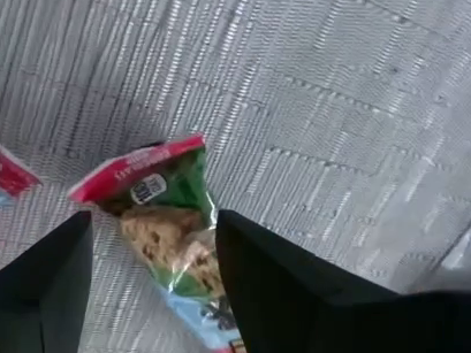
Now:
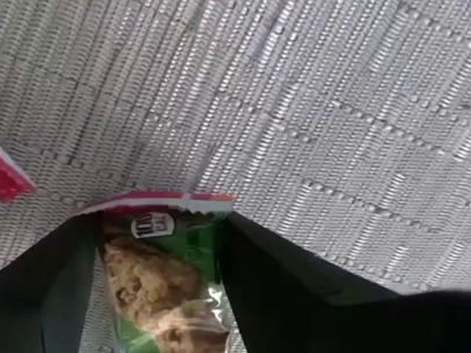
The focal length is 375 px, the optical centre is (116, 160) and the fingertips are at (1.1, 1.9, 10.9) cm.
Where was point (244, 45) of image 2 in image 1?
[209, 37]
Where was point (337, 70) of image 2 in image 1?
[289, 50]
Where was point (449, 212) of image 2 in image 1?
[384, 158]
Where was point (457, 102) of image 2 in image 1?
[388, 68]
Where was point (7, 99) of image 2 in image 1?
[6, 105]
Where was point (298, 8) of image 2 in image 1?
[252, 0]
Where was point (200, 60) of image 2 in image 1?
[172, 54]
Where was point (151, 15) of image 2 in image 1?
[126, 18]
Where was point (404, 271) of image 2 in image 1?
[350, 211]
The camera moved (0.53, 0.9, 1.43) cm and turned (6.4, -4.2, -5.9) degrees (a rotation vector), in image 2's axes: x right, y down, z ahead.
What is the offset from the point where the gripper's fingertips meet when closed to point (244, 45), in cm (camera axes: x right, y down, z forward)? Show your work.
Same point in image 1: (209, 37)
Lens distortion: small
Without the rotation = (209, 37) rotated by (-6.4, 4.2, 5.9) degrees = (246, 91)
Parallax in y = 91 − 45 = 46 px
Pixels from centre = 91 − 160 = -69 px
Depth = (focal length × move down − pixels from centre × move ahead) / parallax = (375 × 0.9 − (-69) × 1.43) / 46 = (337.5 − (-98.67)) / 46 = 436.17 / 46 = 9.5 cm
Right of the camera = (x − centre x) × depth / focal length = (244 − 116) × 9.5 / 375 = 3.2 cm
Down from the camera = (y − centre y) × depth / focal length = (45 − 160) × 9.5 / 375 = -2.9 cm
Offset = (right, down, depth) − fingertips = (3.2, -2.9, 9.5) − (1.1, 1.9, 10.9) = (2.1, -4.8, -1.4) cm
If I closed now, would that point be between the fingertips? no
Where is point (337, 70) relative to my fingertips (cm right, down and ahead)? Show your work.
Same point in image 1: (289, 50)
Lens distortion: small
Without the rotation = (289, 50) rotated by (-6.4, 4.2, 5.9) degrees = (327, 111)
Parallax in y = 111 − 70 = 41 px
Pixels from centre = 111 − 160 = -49 px
Depth = (focal length × move down − pixels from centre × move ahead) / parallax = (375 × 0.9 − (-49) × 1.43) / 41 = (337.5 − (-70.07)) / 41 = 407.57 / 41 = 9.9 cm
Right of the camera = (x − centre x) × depth / focal length = (337 − 116) × 9.9 / 375 = 5.8 cm
Down from the camera = (y − centre y) × depth / focal length = (70 − 160) × 9.9 / 375 = -2.4 cm
Offset = (right, down, depth) − fingertips = (5.8, -2.4, 9.9) − (1.1, 1.9, 10.9) = (4.7, -4.3, -1.0) cm
If I closed now, would that point be between the fingertips? no
